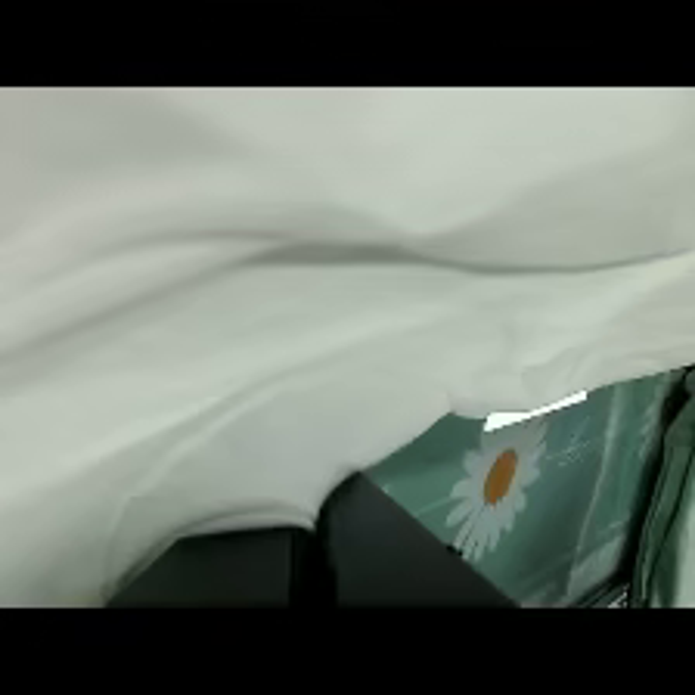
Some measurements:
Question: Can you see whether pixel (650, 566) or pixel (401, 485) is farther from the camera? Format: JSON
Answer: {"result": "pixel (650, 566)"}

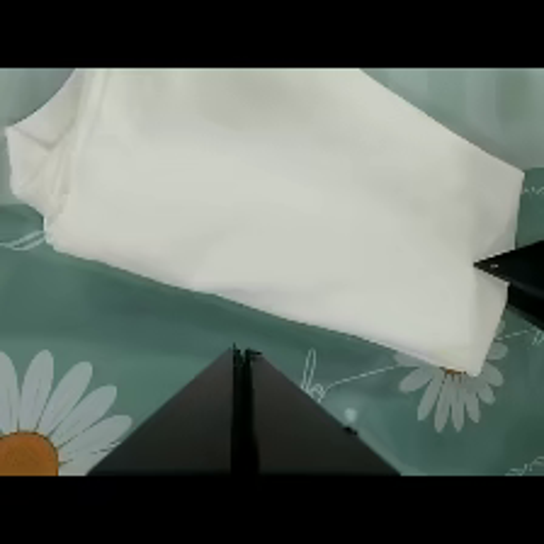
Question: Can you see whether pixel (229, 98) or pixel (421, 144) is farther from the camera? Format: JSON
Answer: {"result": "pixel (421, 144)"}

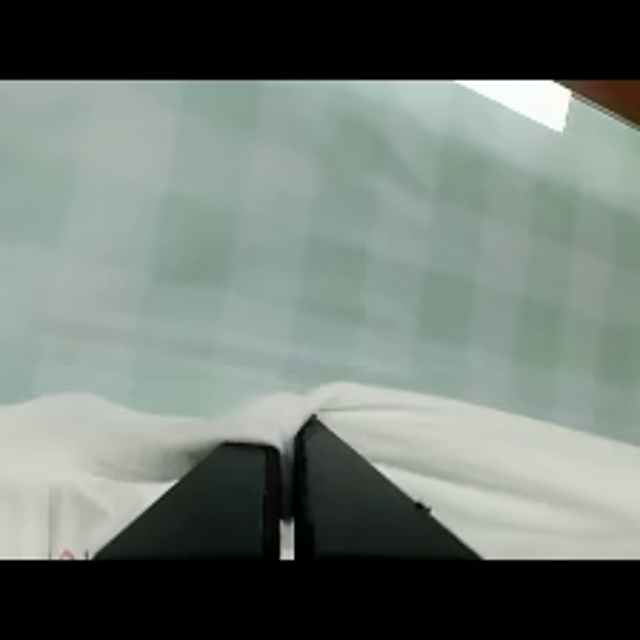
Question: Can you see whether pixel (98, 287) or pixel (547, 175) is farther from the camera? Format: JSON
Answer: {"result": "pixel (547, 175)"}

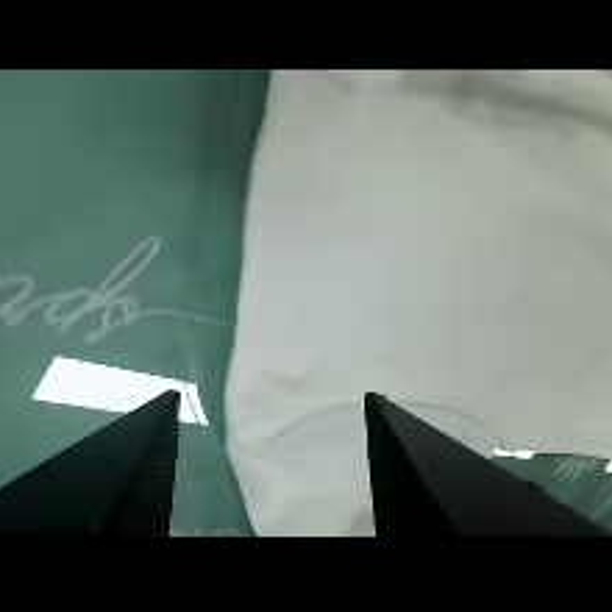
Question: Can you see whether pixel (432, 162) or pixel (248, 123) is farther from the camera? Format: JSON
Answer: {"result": "pixel (432, 162)"}

